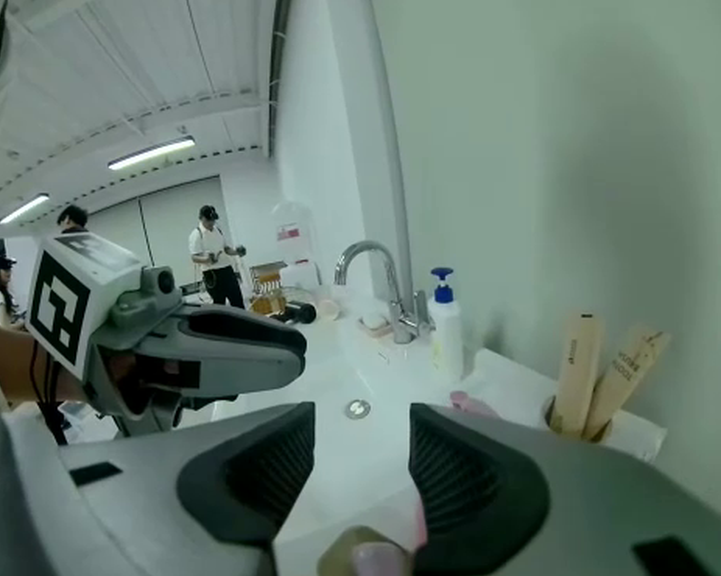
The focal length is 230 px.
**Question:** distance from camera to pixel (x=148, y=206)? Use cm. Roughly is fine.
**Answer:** 345cm.

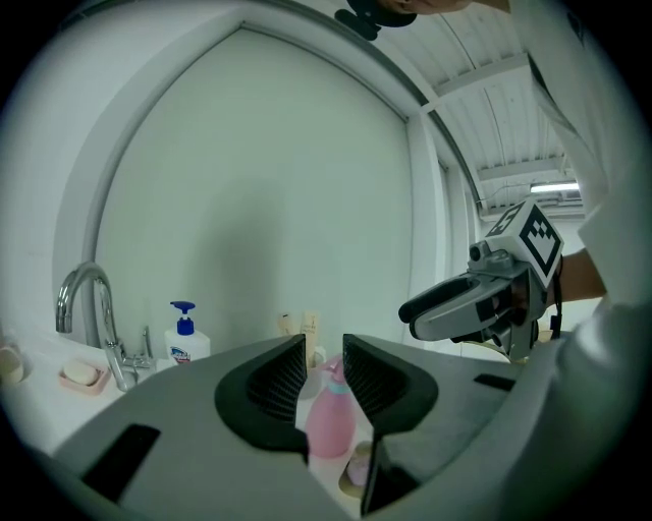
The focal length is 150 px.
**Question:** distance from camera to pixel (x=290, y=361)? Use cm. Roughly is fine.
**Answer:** 8cm.

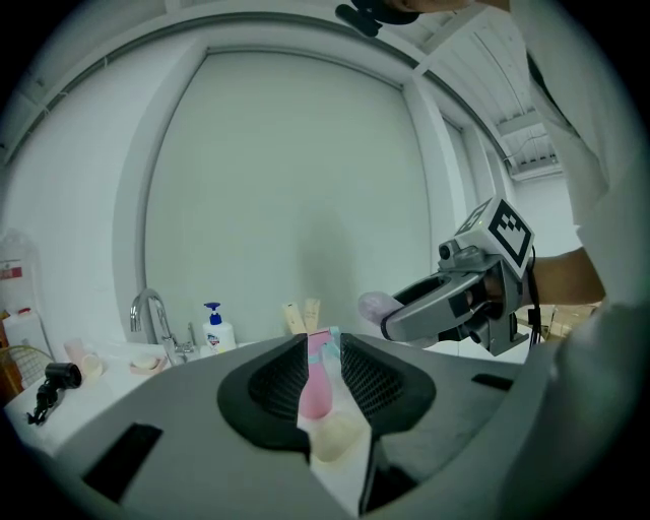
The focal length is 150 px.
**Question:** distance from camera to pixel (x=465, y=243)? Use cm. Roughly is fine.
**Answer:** 14cm.

